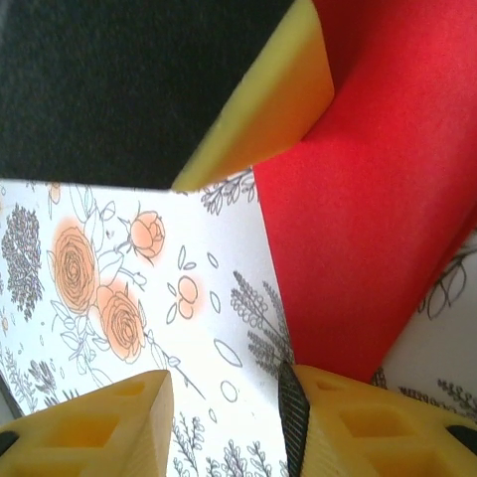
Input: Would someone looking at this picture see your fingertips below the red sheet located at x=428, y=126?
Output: Yes
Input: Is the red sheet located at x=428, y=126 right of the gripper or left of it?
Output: Right
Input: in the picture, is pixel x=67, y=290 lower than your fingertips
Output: No
